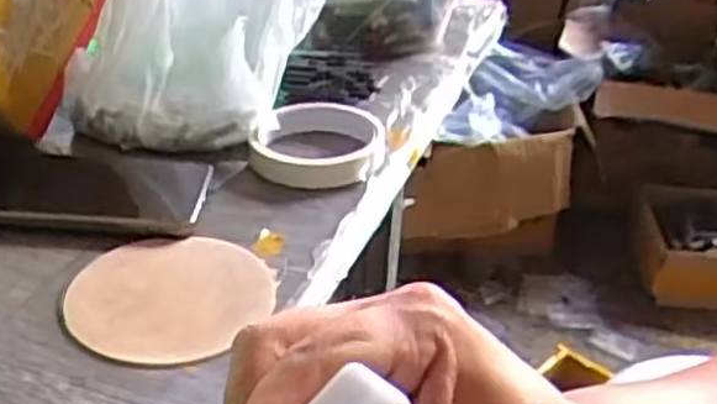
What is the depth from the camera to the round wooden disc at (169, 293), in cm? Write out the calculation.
Edges: (60, 314), (277, 292)
Real size across the line of sight ≈ 11.4 cm
Size in the image = √((277 - 60)² + (314 - 292)²) = 218 px
Focal length ≈ 890 px
Depth = focal length · real size / size in the image = 890 · 11.4 / 218 = 46.5 cm
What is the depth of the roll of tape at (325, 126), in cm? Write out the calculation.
Edges: (248, 145), (385, 145)
Real size across the line of sight ≈ 8.9 cm
Size in the image = 385 - 248 = 137 px
Depth = focal length · real size / size in the image = 890 · 8.9 / 137 = 57.8 cm
